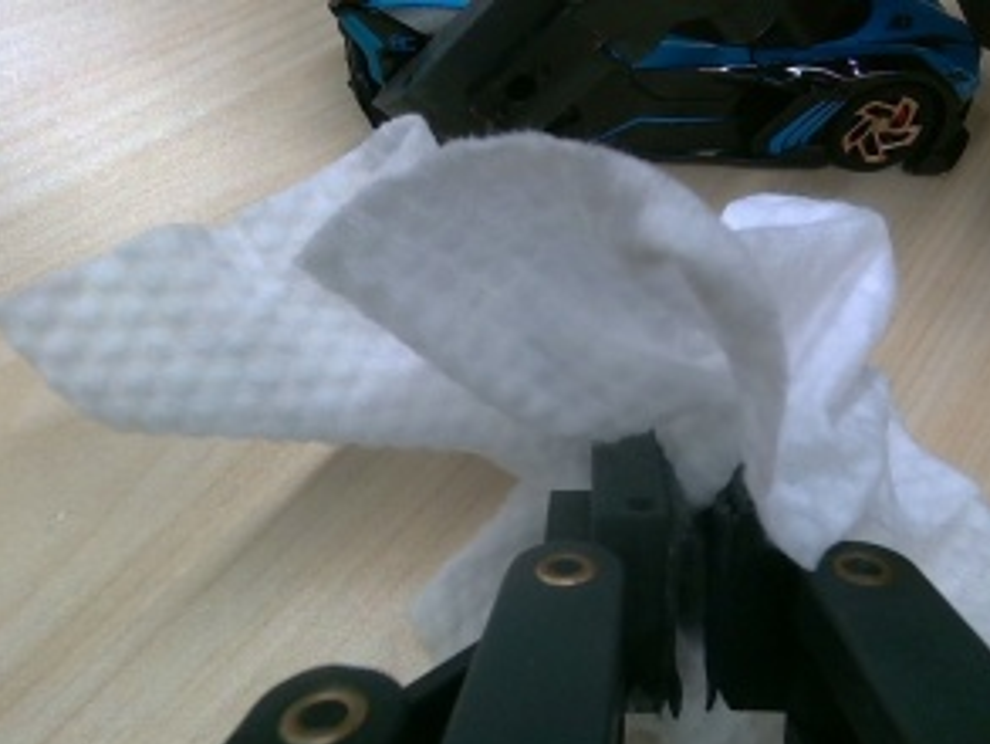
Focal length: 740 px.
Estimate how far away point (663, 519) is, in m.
0.07
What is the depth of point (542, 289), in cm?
8.6
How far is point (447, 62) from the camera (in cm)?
10.6
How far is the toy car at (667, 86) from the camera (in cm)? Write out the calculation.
True span ≈ 12.8 cm
Endpoints: (353, 86), (978, 86)
Apparent span = 978 − 353 = 625 px
Depth = focal length × true span / apparent span = 740 × 12.8 / 625 = 15.2 cm
